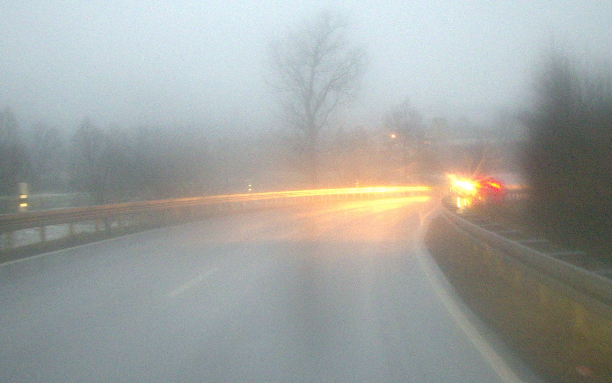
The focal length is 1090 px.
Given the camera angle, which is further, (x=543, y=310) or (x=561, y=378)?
(x=543, y=310)

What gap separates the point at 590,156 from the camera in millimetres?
25118

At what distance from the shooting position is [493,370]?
9.27 meters

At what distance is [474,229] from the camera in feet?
67.0

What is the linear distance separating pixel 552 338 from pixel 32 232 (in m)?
12.3

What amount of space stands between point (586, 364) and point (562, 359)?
8.0 inches

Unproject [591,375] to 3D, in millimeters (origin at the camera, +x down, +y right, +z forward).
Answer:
(1494, 2305, 8745)

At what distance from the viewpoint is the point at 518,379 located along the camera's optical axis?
27.5 ft

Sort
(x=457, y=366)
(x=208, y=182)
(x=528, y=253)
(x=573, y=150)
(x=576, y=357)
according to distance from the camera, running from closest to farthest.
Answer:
1. (x=576, y=357)
2. (x=528, y=253)
3. (x=457, y=366)
4. (x=573, y=150)
5. (x=208, y=182)

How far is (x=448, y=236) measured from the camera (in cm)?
2039

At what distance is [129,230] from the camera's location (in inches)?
1119

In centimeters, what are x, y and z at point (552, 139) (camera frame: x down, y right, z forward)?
(-139, 731, 3210)

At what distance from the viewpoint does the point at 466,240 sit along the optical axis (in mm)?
20424

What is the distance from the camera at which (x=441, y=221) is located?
20.4 metres

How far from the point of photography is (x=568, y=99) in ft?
101

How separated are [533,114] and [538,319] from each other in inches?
861

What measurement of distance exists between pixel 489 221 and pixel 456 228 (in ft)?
6.07

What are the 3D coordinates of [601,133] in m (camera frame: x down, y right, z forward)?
(-1.24, 6.86, 25.21)

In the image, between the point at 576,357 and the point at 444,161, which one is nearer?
the point at 576,357

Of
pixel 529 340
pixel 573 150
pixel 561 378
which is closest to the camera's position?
pixel 561 378

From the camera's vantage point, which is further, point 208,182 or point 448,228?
point 208,182

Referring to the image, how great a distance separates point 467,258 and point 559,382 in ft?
41.5

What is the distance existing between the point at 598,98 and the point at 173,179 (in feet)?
117
